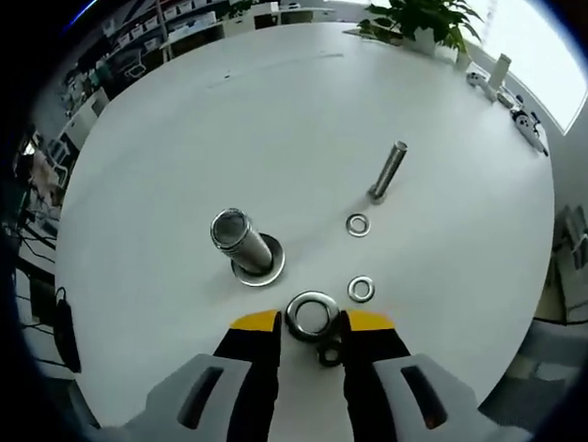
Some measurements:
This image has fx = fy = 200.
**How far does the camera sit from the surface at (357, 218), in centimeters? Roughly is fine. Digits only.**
15

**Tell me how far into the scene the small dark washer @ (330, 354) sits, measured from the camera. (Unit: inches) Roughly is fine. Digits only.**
4

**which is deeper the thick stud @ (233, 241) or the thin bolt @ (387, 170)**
thin bolt

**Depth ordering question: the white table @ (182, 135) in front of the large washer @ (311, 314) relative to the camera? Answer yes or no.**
no

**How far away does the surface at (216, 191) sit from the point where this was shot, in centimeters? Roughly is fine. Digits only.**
17

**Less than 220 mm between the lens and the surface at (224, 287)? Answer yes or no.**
yes

